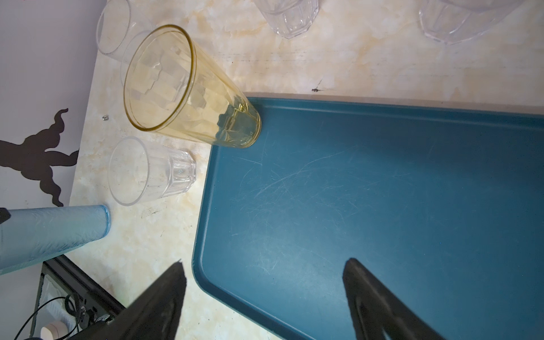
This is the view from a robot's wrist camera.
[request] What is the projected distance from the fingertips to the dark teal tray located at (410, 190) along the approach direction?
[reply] approximately 10.5 centimeters
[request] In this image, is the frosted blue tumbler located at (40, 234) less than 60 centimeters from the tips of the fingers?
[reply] yes
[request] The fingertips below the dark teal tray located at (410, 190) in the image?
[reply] yes
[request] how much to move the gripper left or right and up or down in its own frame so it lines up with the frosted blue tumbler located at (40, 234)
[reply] 35.4 centimeters left / 13.8 centimeters down
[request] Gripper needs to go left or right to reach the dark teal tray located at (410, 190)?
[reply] right
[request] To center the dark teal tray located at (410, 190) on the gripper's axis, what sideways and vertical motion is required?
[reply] 15.1 centimeters right / 2.4 centimeters down
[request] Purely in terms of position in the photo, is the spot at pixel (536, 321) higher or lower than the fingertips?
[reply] lower
